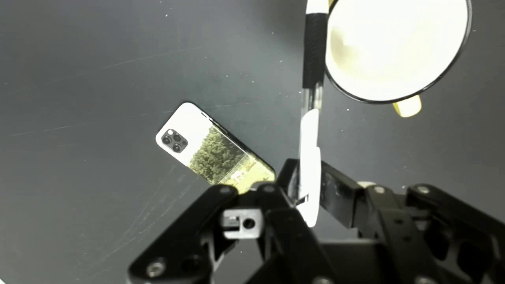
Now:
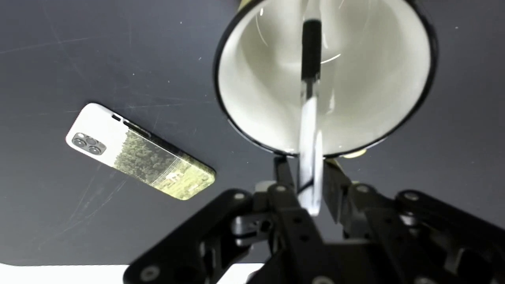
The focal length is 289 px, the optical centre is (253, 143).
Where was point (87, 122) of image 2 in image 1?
[179, 119]
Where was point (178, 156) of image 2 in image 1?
[246, 152]
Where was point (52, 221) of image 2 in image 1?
[106, 239]
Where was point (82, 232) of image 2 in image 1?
[129, 254]
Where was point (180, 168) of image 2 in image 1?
[246, 166]
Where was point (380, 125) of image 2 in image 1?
[435, 69]
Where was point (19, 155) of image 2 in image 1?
[107, 157]
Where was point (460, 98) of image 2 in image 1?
[485, 91]
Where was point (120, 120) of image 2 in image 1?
[206, 117]
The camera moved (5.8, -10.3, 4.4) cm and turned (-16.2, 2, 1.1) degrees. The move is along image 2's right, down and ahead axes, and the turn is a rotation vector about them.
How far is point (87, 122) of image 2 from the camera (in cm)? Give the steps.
Same point in image 1: (179, 119)
Lens distortion: small
Corrected for the turn = (179, 119) rotated by (16.2, -2, -1.1) degrees = (161, 33)
Shift in y = 33 - 122 = -89 px
Pixels from centre = 33 - 143 = -110 px
Depth = (focal length * move down - pixels from centre * move ahead) / shift = (289 * (-10.3) - (-110) * 4.4) / (-89) = (-2976.7 - (-484)) / (-89) = -2492.7 / (-89) = 28.0 cm
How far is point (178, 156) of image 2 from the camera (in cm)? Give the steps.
Same point in image 1: (246, 152)
Lens distortion: small
Corrected for the turn = (246, 152) rotated by (16.2, -2, -1.1) degrees = (235, 69)
Shift in y = 69 - 156 = -87 px
Pixels from centre = 69 - 143 = -74 px
Depth = (focal length * move down - pixels from centre * move ahead) / shift = (289 * (-10.3) - (-74) * 4.4) / (-87) = (-2976.7 - (-325.6)) / (-87) = -2651.1 / (-87) = 30.5 cm
